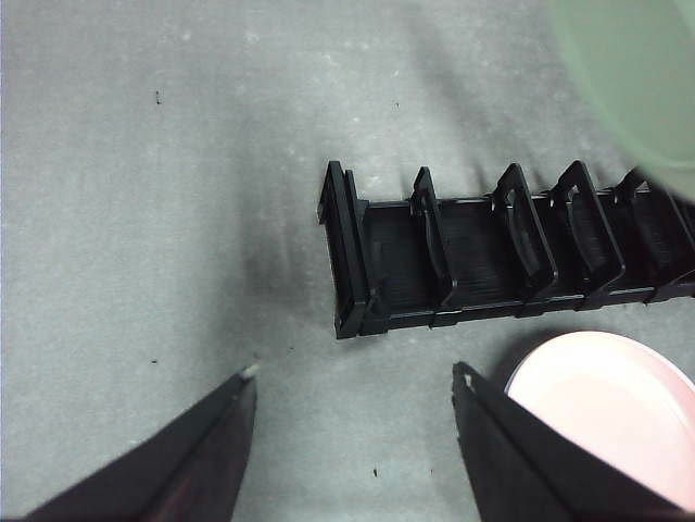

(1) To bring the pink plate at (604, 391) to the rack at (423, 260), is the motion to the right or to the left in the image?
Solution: Left
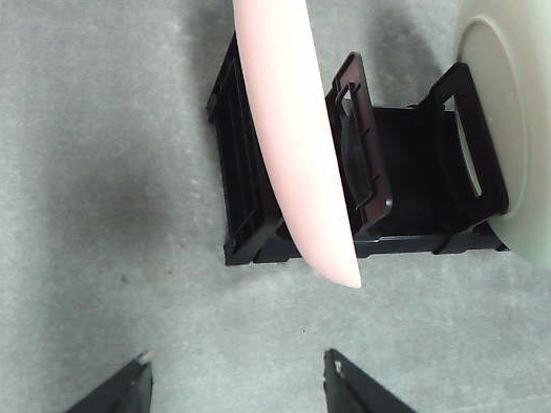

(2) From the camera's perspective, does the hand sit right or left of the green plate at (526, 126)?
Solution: Left
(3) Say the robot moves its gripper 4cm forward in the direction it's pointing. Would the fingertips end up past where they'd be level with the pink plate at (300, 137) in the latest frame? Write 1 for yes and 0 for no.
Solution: 0
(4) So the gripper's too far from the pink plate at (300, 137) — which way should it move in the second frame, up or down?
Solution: Up
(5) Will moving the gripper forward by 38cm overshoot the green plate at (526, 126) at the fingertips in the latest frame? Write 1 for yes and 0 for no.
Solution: 1
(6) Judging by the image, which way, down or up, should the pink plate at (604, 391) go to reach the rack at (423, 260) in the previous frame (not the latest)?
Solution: Up
